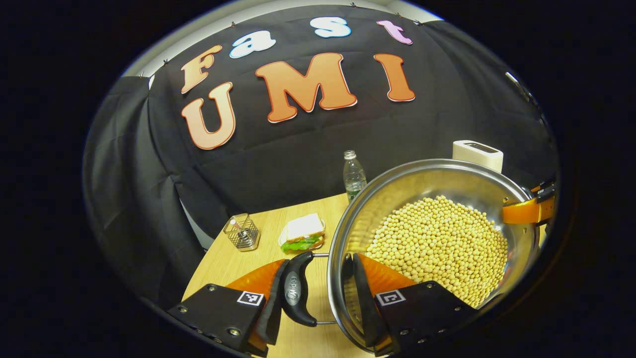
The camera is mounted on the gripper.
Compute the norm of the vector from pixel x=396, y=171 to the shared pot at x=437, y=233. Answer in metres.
0.104 m.
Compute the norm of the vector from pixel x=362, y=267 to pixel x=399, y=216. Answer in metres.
0.116 m.
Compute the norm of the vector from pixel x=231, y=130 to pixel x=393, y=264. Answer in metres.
0.646 m.
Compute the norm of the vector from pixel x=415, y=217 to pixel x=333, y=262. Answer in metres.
0.138 m.
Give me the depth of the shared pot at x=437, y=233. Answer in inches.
5.6 in.
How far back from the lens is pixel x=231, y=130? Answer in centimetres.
51.5 cm.
